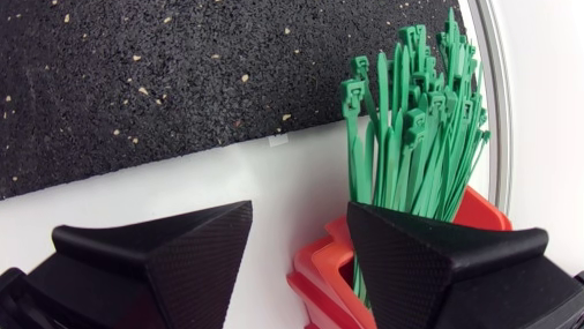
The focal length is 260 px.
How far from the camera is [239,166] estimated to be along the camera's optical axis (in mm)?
175

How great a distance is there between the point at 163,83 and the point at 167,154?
42 millimetres

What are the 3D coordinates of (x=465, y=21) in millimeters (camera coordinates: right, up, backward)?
(278, 222, -304)

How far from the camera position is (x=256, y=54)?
6.24 inches

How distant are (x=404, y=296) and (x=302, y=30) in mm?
173

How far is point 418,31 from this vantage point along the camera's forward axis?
0.104 metres

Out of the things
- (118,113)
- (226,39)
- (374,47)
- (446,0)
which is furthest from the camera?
(446,0)

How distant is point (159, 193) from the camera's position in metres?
0.151

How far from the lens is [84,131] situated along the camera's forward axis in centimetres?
11.7

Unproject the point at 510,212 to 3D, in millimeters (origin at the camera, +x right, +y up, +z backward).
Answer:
(430, -111, -382)

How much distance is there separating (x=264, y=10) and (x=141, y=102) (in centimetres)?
10.1

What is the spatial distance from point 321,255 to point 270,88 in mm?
108

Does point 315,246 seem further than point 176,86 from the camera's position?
Yes

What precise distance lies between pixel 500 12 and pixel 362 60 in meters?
0.436

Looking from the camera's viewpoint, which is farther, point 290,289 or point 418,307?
point 290,289

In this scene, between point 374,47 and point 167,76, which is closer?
point 167,76

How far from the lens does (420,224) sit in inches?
3.00

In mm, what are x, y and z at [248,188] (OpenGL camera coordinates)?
(-30, -17, -180)

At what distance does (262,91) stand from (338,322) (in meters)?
0.154

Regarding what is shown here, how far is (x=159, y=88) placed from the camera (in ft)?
0.444

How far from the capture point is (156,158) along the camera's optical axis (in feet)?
0.461

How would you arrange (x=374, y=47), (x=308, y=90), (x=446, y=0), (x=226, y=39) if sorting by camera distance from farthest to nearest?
1. (x=446, y=0)
2. (x=374, y=47)
3. (x=308, y=90)
4. (x=226, y=39)

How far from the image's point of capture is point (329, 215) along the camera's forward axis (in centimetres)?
21.5
